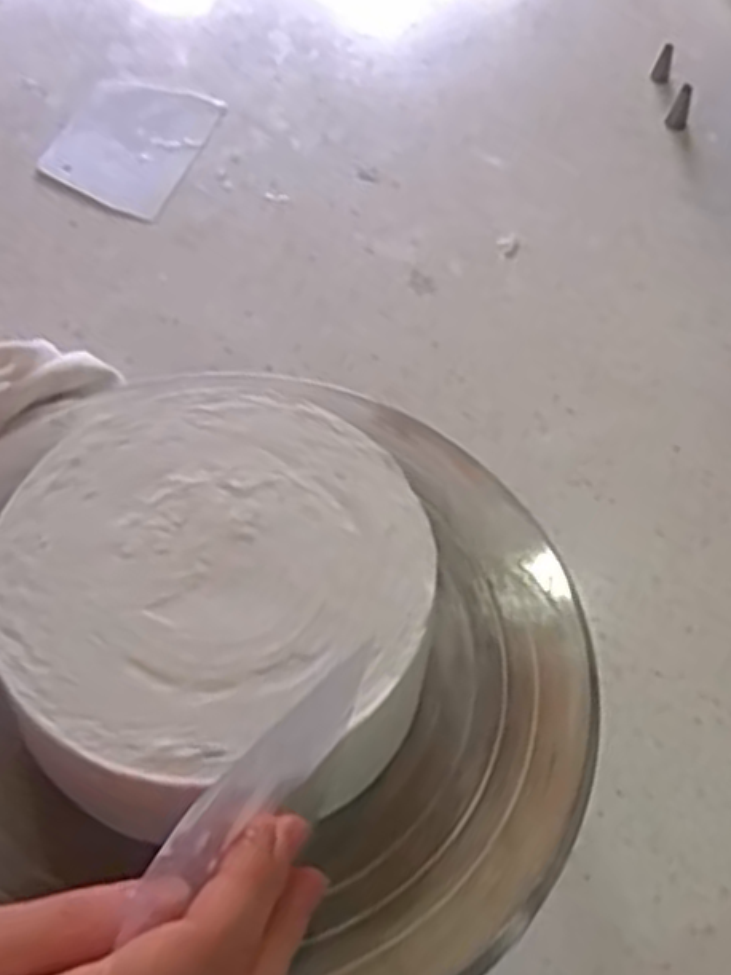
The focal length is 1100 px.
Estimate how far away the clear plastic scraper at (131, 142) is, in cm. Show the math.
Endpoints: (182, 89), (102, 207)
Actual size: about 9.9 cm
Size in pixels = sqrt((182 - 102)^2 + (207 - 89)^2) = 143 px
Depth = focal length * actual size / size in pixels = 1100 * 9.9 / 143 = 76.2 cm
